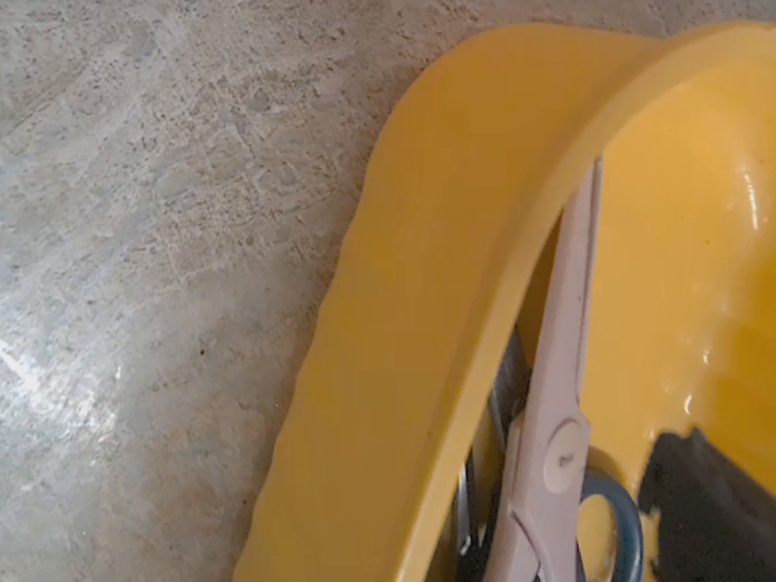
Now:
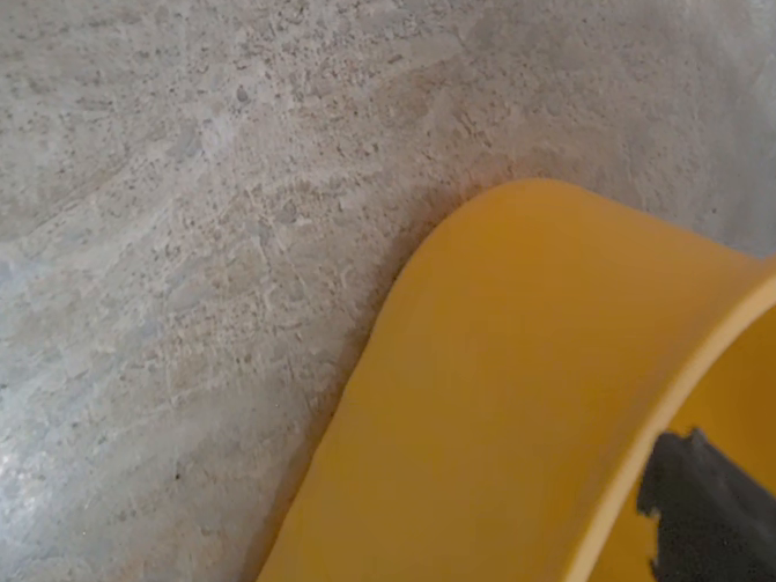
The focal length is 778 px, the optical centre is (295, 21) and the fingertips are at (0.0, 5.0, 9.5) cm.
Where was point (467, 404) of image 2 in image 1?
[435, 250]
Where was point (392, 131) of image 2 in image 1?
[357, 14]
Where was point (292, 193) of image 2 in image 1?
[260, 82]
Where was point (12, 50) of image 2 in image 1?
out of view
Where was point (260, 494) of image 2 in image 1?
[291, 372]
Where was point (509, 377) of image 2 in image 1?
[465, 216]
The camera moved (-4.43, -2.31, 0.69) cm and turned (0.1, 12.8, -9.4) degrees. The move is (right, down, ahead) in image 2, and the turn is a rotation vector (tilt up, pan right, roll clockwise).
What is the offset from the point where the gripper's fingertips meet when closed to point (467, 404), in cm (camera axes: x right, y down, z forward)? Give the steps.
Match in image 1: (435, 250)
Lens distortion: small
With the camera's turn undone = (435, 250) rotated by (-0.1, -12.8, 9.4) degrees = (222, 255)
Disparity in x = 222 - 467 = -245 px
Pixels from centre = 222 - 295 = -73 px
Depth = (focal length * move right - pixels from centre * move ahead) / disparity = (778 * (-4.43) - (-73) * 0.69) / (-245) = (-3446.54 - (-50.37)) / (-245) = -3396.17 / (-245) = 13.9 cm
Right of the camera ~ 3.1 cm
Down from the camera ~ 6.4 cm
From the fingertips = (right, down, depth) - fingertips = (3.1, 6.4, 13.9) - (0.0, 5.0, 9.5) = (3.1, 1.4, 4.4) cm
If I closed now, would that point be between the fingertips? no
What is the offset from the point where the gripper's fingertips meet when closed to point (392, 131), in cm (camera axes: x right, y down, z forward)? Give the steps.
Match in image 1: (357, 14)
Lens distortion: small
With the camera's turn undone = (357, 14) rotated by (-0.1, -12.8, 9.4) degrees = (183, 11)
Disparity in x = 183 - 392 = -209 px
Pixels from centre = 183 - 295 = -112 px
Depth = (focal length * move right - pixels from centre * move ahead) / disparity = (778 * (-4.43) - (-112) * 0.69) / (-209) = (-3446.54 - (-77.28)) / (-209) = -3369.26 / (-209) = 16.1 cm
Right of the camera ~ 2.0 cm
Down from the camera ~ 2.1 cm
From the fingertips = (right, down, depth) - fingertips = (2.0, 2.1, 16.1) - (0.0, 5.0, 9.5) = (2.0, -2.9, 6.6) cm
If I closed now, would that point be between the fingertips? no
